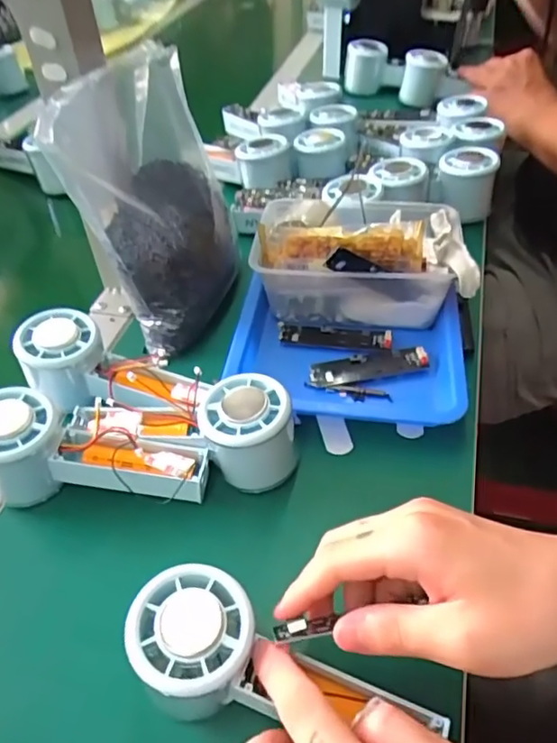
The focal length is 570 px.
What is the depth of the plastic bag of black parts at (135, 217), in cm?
45.0
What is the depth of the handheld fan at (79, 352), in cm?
41.5
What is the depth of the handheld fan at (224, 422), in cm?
37.6
